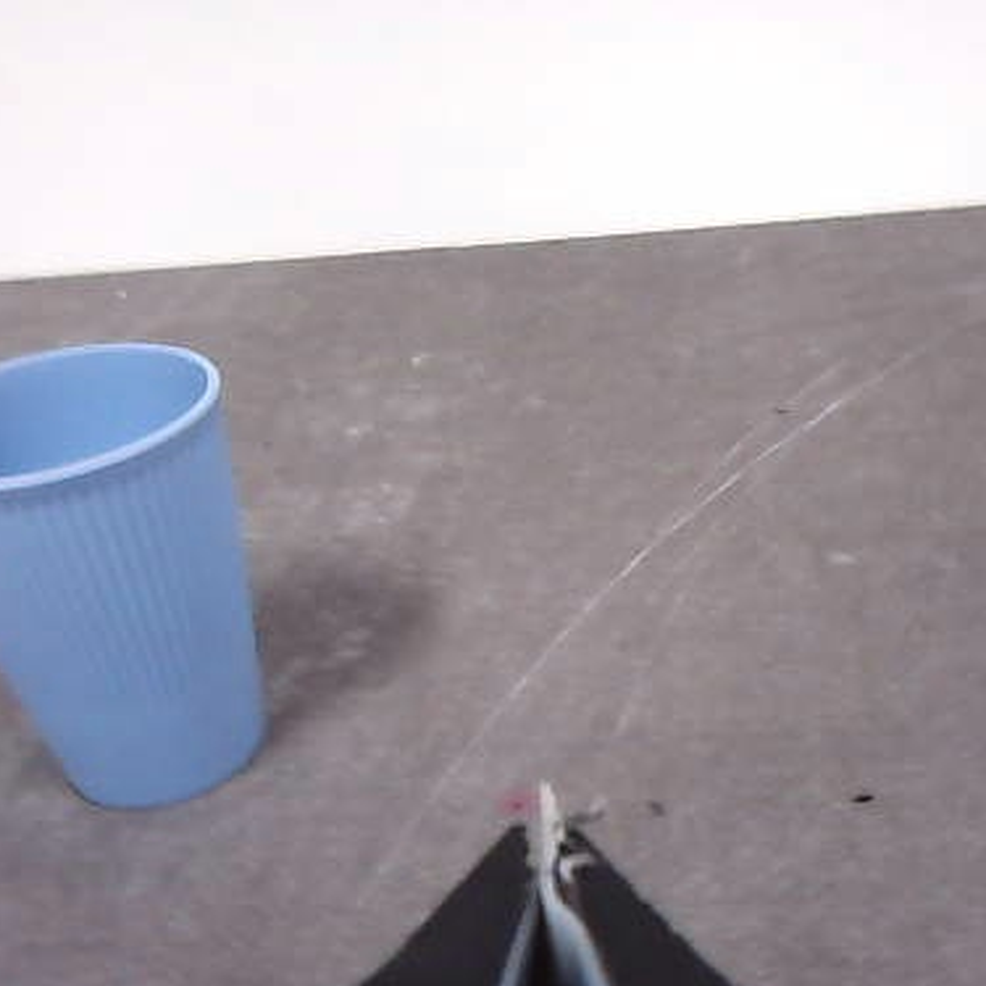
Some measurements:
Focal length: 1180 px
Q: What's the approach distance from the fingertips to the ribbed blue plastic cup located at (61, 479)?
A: 0.138 meters.
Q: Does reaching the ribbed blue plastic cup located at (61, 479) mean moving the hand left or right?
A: Left.
